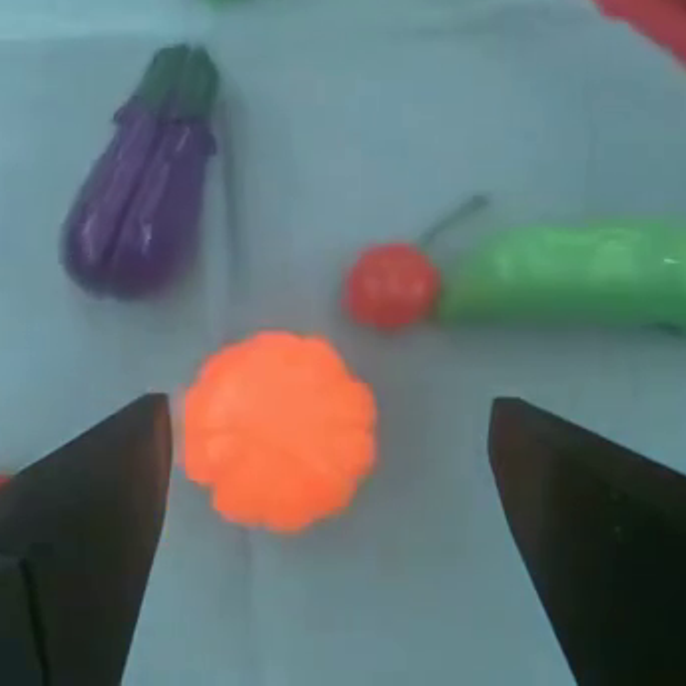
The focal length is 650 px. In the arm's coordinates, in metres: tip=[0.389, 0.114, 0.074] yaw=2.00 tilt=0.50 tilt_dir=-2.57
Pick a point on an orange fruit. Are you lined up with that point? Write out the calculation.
Orange fruit: pixel (280, 427)
Going straight down, the gripper lands at: (341, 431)
Gap right in the image ≈ -0.015 m
Gap up in the image ≈ 0.001 m
Image right, in the arm's axes = (cos(yaw), sin(yaw)) = (cos(2.00), sin(2.00)) = (-0.416, 0.909)
Image up, in the arm's axes = (-sin(yaw), cos(yaw)) = (-0.909, -0.416)
Move = gap right × image right + gap up × image up = -0.015 × (-0.416, 0.909) + 0.001 × (-0.909, -0.416) = (0.005, -0.014) m
Goal = tip + move = (0.389, 0.114) + (0.005, -0.014) = (0.394, 0.100) m
Length of the move = √(0.005² + (-0.014)²) = 0.015 m
Lined up (within 0.02 m)? 0.015 < 0.02, so yes
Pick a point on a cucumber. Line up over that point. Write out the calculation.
Cucumber: pixel (609, 278)
Going straight down, the gripper lands at: (341, 431)
Gap right in the image ≈ 0.068 m
Gap up in the image ≈ 0.039 m
Image right, in the arm's axes = (cos(yaw), sin(yaw)) = (cos(2.00), sin(2.00)) = (-0.416, 0.909)
Image up, in the arm's axes = (-sin(yaw), cos(yaw)) = (-0.909, -0.416)
Move = gap right × image right + gap up × image up = 0.068 × (-0.416, 0.909) + 0.039 × (-0.909, -0.416) = (-0.064, 0.046) m
Goal = tip + move = (0.389, 0.114) + (-0.064, 0.046) = (0.325, 0.160) m
Length of the move = √((-0.064)² + 0.046²) = 0.079 m
Lined up to begin with (within 0.02 m)? 0.079 ≥ 0.02, so no
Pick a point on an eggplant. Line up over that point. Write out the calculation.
Eggplant: pixel (138, 172)
Going straight down, the gripper lands at: (341, 431)
Gap right in the image ≈ -0.052 m
Gap up in the image ≈ 0.066 m
Image right, in the arm's axes = (cos(yaw), sin(yaw)) = (cos(2.00), sin(2.00)) = (-0.416, 0.909)
Image up, in the arm's axes = (-sin(yaw), cos(yaw)) = (-0.909, -0.416)
Move = gap right × image right + gap up × image up = -0.052 × (-0.416, 0.909) + 0.066 × (-0.909, -0.416) = (-0.038, -0.075) m
Goal = tip + move = (0.389, 0.114) + (-0.038, -0.075) = (0.351, 0.039) m
Length of the move = √((-0.038)² + (-0.075)²) = 0.084 m
Lined up to begin with (within 0.02 m)? 0.084 ≥ 0.02, so no
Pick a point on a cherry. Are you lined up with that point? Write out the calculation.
Cherry: pixel (391, 284)
Going straight down, the gripper lands at: (341, 431)
Gap right in the image ≈ 0.013 m
Gap up in the image ≈ 0.039 m
Image right, in the arm's axes = (cos(yaw), sin(yaw)) = (cos(2.00), sin(2.00)) = (-0.416, 0.909)
Image up, in the arm's axes = (-sin(yaw), cos(yaw)) = (-0.909, -0.416)
Move = gap right × image right + gap up × image up = 0.013 × (-0.416, 0.909) + 0.039 × (-0.909, -0.416) = (-0.041, -0.004) m
Goal = tip + move = (0.389, 0.114) + (-0.041, -0.004) = (0.348, 0.110) m
Length of the move = √((-0.041)² + (-0.004)²) = 0.041 m
Lined up (within 0.02 m)? 0.041 ≥ 0.02, so no
